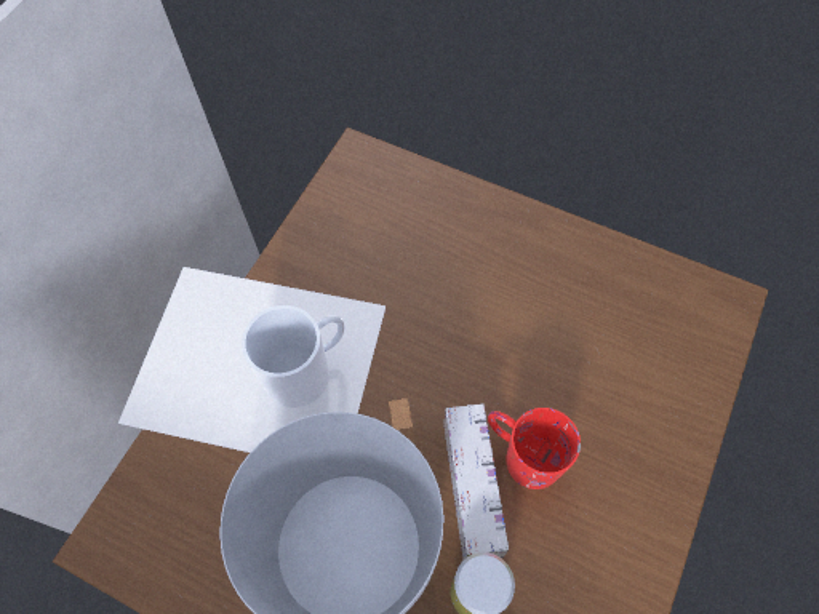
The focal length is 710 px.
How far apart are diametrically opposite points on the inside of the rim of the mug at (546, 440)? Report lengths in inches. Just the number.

3.1

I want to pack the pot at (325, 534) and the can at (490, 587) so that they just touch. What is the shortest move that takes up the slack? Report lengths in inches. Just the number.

1.0

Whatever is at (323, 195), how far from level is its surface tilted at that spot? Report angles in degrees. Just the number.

0

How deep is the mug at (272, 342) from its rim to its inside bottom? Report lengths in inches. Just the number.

4.8

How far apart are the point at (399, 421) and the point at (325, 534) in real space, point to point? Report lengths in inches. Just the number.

7.1

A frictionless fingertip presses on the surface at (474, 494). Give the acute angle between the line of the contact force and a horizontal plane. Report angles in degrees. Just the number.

90

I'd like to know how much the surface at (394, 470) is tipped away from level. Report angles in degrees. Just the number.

79

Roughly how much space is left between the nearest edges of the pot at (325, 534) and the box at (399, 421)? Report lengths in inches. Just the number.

1.1

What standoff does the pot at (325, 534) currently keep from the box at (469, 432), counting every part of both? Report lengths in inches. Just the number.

1.4

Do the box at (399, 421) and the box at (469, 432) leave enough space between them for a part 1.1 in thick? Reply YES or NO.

YES

